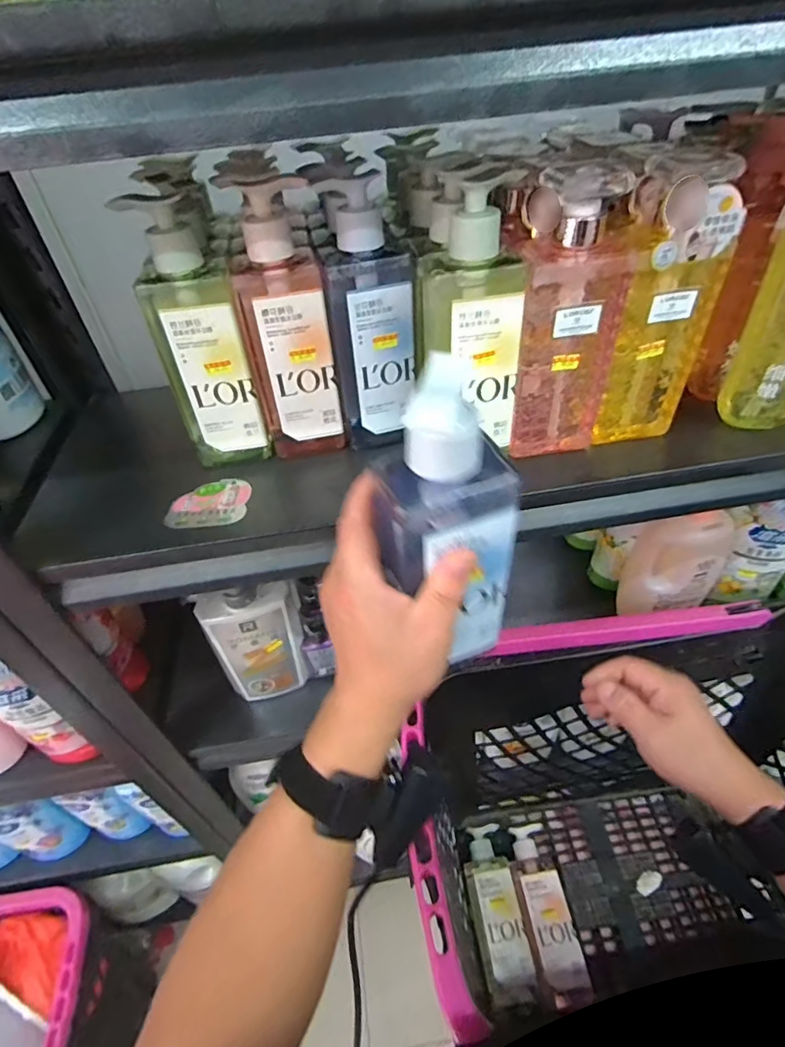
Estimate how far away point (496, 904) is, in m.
0.773
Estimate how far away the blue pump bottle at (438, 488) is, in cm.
29.4
